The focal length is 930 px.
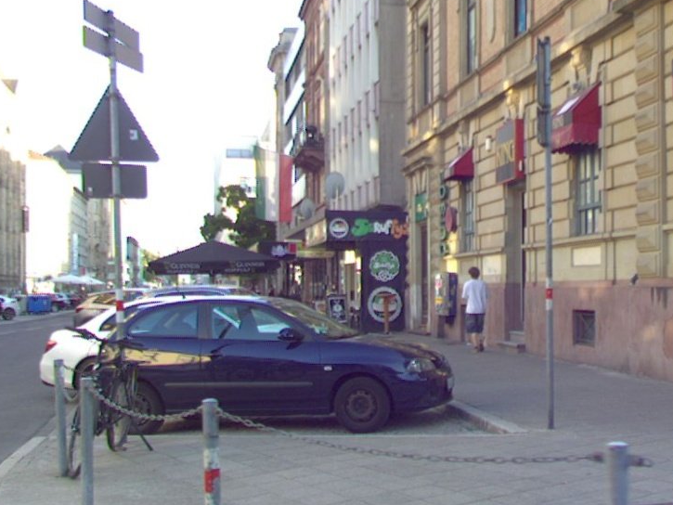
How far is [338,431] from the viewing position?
9343mm

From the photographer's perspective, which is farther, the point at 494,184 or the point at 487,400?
the point at 494,184

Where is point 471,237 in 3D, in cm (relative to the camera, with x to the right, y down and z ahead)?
(318, -34, 2152)

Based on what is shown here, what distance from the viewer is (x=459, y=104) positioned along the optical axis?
22.0m

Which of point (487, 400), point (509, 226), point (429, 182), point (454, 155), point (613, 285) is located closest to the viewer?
point (487, 400)

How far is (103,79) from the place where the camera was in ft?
26.0

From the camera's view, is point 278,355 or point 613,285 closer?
point 278,355

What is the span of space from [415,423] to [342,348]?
3.55 feet

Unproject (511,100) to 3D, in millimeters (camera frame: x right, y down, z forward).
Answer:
(3446, -2869, 17936)

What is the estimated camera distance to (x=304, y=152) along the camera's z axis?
42.9 meters

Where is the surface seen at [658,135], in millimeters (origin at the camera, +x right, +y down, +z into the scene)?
(4331, -1518, 12160)

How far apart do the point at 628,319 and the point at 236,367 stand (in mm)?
6342

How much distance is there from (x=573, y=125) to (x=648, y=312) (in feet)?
11.0

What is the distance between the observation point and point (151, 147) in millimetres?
9063

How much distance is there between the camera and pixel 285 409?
9507 millimetres

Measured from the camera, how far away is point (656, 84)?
39.9 feet

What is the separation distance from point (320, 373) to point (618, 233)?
6.14 m

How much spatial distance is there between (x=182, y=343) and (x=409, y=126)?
17.6m

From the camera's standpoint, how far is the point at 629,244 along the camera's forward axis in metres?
13.3

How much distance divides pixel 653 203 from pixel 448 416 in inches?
173

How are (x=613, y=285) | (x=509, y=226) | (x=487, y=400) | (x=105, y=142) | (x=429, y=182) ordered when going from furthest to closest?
(x=429, y=182)
(x=509, y=226)
(x=613, y=285)
(x=487, y=400)
(x=105, y=142)

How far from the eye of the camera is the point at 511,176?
17618 mm

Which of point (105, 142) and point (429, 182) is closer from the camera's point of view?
point (105, 142)
